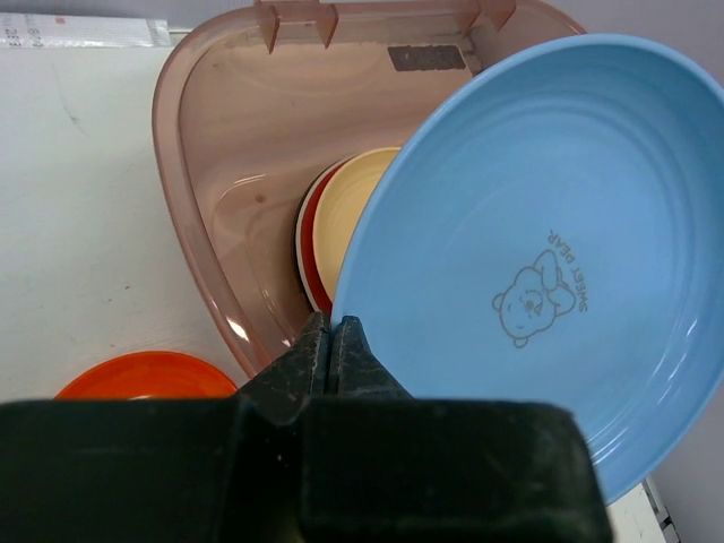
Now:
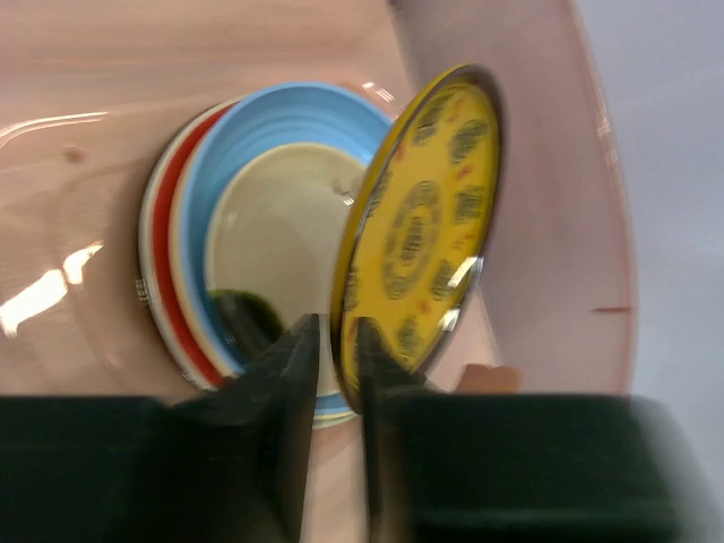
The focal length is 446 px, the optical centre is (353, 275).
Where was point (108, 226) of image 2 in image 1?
[278, 236]
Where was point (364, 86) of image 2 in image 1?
hidden
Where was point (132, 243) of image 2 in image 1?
[291, 248]
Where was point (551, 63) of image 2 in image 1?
hidden
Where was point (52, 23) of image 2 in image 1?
[251, 127]
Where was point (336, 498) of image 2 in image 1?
hidden
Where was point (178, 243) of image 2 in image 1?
[315, 239]
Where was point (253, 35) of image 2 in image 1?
[367, 114]
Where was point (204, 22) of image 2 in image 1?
[334, 111]
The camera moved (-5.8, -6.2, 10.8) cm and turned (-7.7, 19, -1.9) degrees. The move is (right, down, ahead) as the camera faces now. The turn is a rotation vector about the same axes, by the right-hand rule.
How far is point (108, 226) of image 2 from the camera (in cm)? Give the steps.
Same point in image 1: (278, 236)
Lens distortion: small
Without the rotation = (278, 236) rotated by (7.7, -19, 1.9) degrees = (109, 160)
Shift in y = 160 − 226 = -66 px
Pixels from centre = 160 − 275 = -115 px
Depth = (focal length × move down − pixels from centre × move ahead) / shift = (446 × (-6.2) − (-115) × 10.8) / (-66) = (-2765.2 − (-1242)) / (-66) = -1523.2 / (-66) = 23.1 cm
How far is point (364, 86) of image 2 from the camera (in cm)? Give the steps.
Same point in image 1: hidden, so can't triangulate
Depth ≈ 39.2 cm
